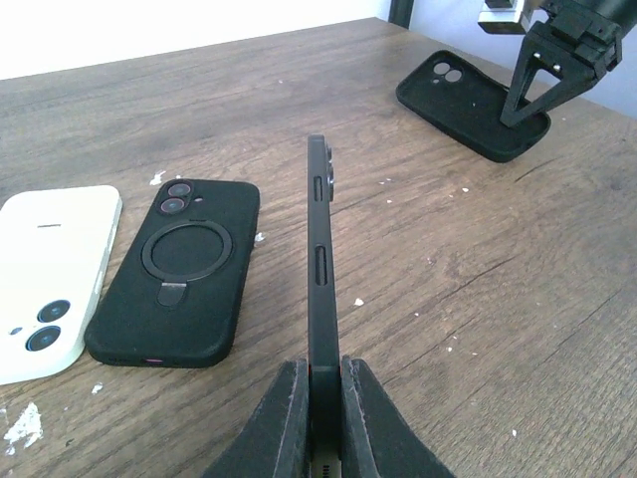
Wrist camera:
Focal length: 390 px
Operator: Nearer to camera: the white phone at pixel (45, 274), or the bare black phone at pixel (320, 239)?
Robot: The bare black phone
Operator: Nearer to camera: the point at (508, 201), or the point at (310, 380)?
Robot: The point at (310, 380)
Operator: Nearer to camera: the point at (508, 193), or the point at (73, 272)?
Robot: The point at (73, 272)
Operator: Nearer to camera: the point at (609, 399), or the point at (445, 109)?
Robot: The point at (609, 399)
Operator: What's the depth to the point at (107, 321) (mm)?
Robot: 206 millimetres
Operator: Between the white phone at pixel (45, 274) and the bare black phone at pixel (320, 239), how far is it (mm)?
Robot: 195 millimetres
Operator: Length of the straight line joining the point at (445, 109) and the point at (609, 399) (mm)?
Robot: 298 millimetres
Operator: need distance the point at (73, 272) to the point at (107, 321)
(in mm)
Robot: 47 millimetres
